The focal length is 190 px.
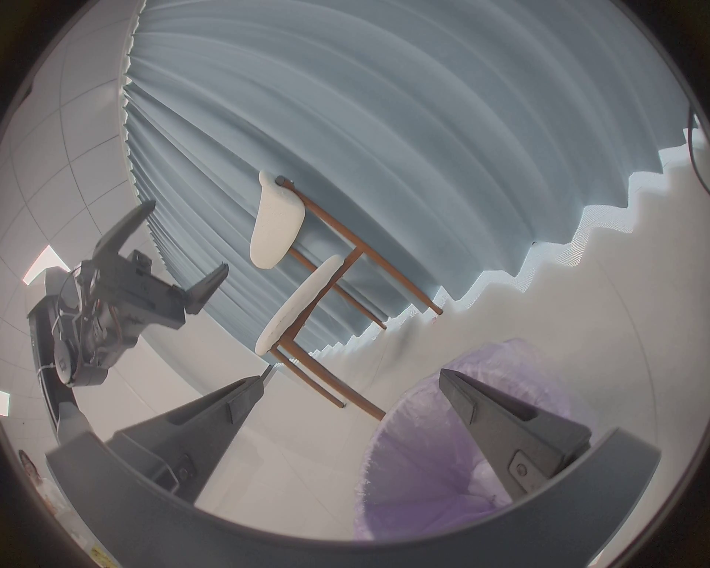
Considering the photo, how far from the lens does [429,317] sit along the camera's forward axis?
28.38 inches

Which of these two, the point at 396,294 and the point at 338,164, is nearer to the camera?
the point at 338,164

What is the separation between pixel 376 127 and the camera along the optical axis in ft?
1.185

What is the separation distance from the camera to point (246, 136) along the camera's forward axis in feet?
1.850

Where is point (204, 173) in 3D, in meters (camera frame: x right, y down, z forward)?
(-0.744, -0.557, 0.719)

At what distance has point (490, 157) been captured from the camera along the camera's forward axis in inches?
13.31

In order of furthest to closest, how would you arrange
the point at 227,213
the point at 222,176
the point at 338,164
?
the point at 227,213 → the point at 222,176 → the point at 338,164

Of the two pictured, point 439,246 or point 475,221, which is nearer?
point 475,221

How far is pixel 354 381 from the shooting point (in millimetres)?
839

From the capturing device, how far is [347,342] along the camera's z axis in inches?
45.10

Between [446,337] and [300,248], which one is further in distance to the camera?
[300,248]

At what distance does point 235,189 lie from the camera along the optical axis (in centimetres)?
73.4

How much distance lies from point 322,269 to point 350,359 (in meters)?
0.716

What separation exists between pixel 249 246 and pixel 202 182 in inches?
17.25

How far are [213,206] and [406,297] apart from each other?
1060 millimetres

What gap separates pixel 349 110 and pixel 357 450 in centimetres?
95.3

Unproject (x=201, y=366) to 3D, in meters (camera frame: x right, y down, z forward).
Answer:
(-2.958, 1.580, 2.930)

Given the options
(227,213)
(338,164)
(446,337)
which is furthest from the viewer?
(227,213)

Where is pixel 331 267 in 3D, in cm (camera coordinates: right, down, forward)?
(-6.0, -4.6, 50.8)

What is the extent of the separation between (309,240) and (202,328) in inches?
147.04

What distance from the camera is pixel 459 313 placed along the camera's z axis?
23.43 inches

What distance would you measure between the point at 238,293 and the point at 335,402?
47.36 inches

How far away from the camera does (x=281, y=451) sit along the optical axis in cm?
84.0
